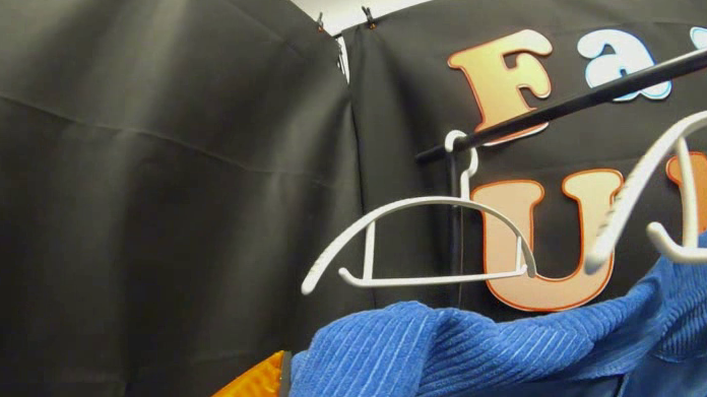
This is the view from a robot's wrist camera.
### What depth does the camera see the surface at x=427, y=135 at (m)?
roughly 0.774 m

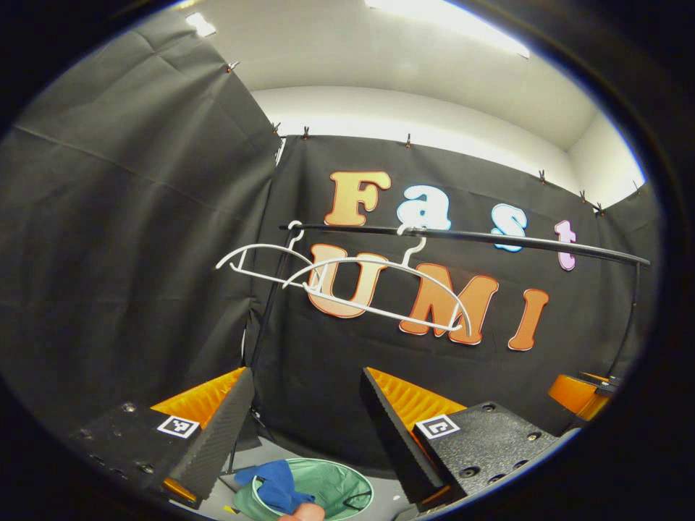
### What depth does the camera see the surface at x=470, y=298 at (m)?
roughly 0.796 m

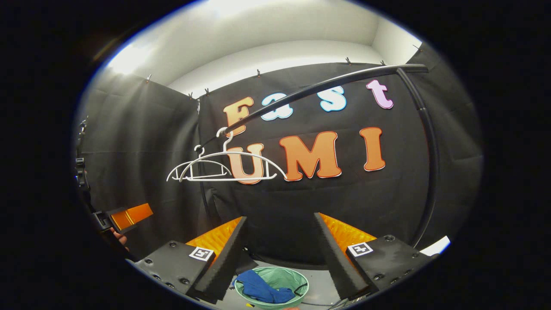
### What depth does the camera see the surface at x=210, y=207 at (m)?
roughly 1.112 m

